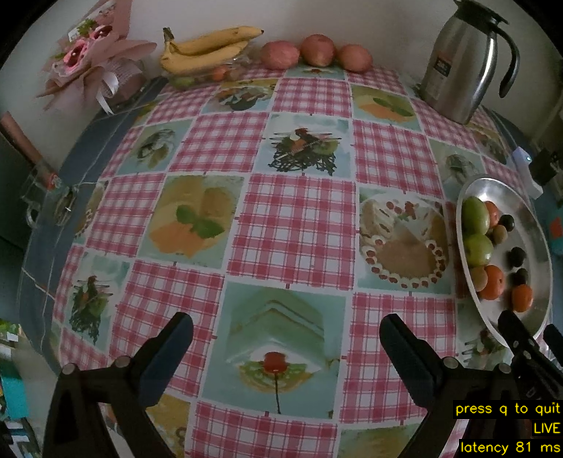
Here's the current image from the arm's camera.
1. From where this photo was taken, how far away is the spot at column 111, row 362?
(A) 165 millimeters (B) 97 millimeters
A
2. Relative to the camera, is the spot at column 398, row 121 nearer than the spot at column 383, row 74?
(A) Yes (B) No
A
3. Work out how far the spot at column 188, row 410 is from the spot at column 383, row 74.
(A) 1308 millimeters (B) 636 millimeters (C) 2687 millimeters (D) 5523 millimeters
B
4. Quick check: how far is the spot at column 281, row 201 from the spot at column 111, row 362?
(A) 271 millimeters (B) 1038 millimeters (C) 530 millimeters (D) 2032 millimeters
A
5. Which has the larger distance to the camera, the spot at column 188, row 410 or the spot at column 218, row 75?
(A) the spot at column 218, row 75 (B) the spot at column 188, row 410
A
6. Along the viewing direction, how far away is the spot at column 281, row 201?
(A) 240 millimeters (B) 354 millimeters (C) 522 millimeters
A
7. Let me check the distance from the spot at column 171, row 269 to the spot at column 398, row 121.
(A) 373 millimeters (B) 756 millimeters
A
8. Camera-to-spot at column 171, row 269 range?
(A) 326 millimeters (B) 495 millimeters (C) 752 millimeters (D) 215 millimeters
D
